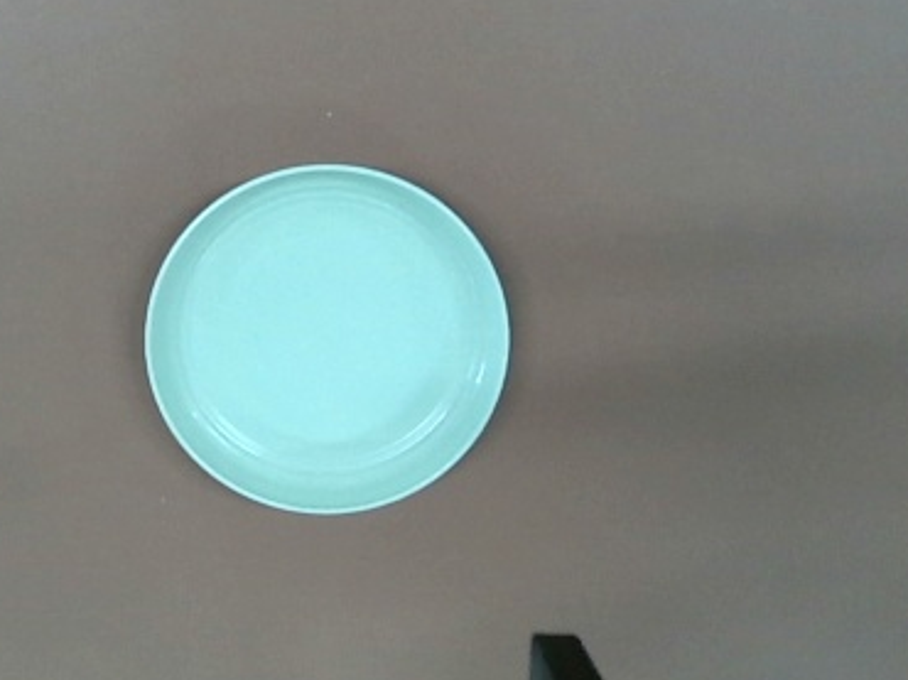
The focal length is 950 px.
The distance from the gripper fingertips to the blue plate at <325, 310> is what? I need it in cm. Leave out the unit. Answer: 37.5
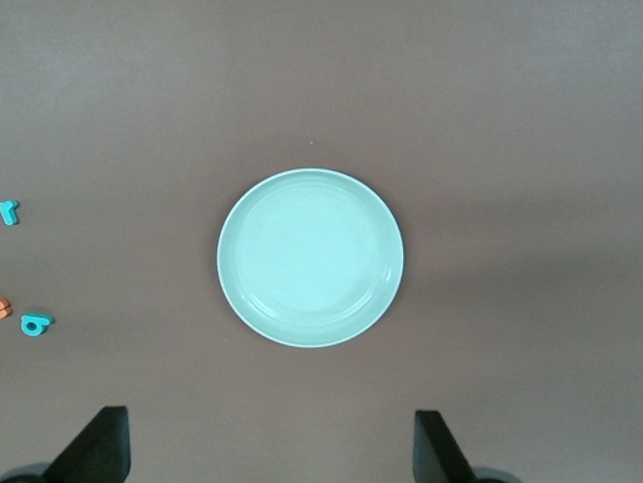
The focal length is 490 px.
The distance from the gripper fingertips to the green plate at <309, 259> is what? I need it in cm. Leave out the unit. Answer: 37.6
